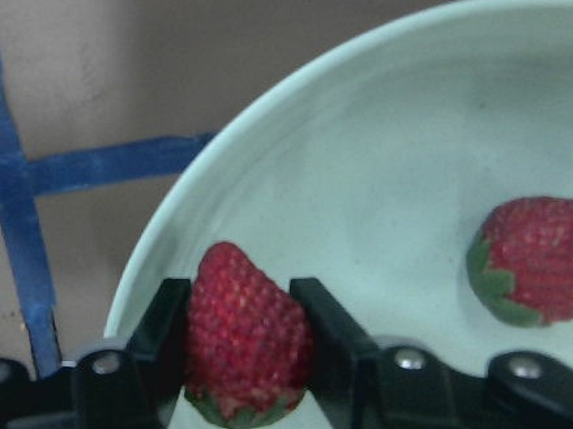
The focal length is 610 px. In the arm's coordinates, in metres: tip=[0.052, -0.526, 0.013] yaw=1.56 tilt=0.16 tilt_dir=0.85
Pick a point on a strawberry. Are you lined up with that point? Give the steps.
Strawberry: pixel (249, 333)
Where the gripper would land: (242, 309)
Offset right in the image: about -0.004 m
Offset up in the image: about 0.014 m (measured parallel to the ground, though from here the point appears below the landing spot)
Image right, in the arm's axes = (cos(yaw), sin(yaw)) = (cos(1.56), sin(1.56)) = (0.011, 1.000)
Image up, in the arm's axes = (-sin(yaw), cos(yaw)) = (-1.000, 0.011)
Move = offset right * image right + offset up * image up = -0.004 * (0.011, 1.000) + 0.014 * (-1.000, 0.011) = (-0.014, -0.004) m
Goal = tip + move = (0.052, -0.526) + (-0.014, -0.004) = (0.038, -0.530) m
Distance to move = sqrt((-0.014)^2 + (-0.004)^2) = 0.015 m
Lined up (within 0.02 m)? 0.015 < 0.02, so yes
